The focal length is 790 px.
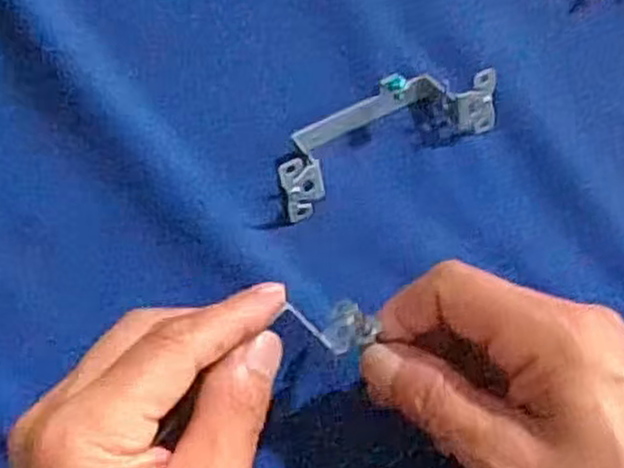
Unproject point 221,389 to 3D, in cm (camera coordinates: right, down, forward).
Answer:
(-2.9, 5.0, 25.5)

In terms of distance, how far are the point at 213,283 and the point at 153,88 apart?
9.6cm

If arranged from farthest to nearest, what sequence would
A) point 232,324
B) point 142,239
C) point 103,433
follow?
point 142,239 → point 232,324 → point 103,433

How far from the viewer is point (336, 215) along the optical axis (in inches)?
13.70

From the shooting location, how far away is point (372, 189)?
13.99 inches

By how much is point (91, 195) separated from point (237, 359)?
124 mm

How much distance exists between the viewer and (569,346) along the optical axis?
23.8 cm

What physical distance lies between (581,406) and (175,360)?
0.121m

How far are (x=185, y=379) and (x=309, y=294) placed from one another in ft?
0.324

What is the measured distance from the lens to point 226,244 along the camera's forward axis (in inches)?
13.39

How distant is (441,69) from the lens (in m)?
0.373

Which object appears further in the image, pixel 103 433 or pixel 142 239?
pixel 142 239

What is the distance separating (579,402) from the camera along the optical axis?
233mm

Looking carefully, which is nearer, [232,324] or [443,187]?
[232,324]

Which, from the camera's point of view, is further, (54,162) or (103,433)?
(54,162)

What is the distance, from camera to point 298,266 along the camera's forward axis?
1.108 ft

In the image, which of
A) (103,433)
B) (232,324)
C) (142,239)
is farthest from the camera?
(142,239)

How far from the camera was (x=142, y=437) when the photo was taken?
9.10 inches

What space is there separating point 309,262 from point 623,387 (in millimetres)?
143

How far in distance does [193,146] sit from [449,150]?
11.6 centimetres

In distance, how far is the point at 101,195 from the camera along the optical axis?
1.133 ft

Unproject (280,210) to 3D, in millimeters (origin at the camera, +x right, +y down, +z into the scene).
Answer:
(-14, -10, 345)

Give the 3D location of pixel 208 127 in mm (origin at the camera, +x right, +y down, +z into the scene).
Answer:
(-46, -48, 355)
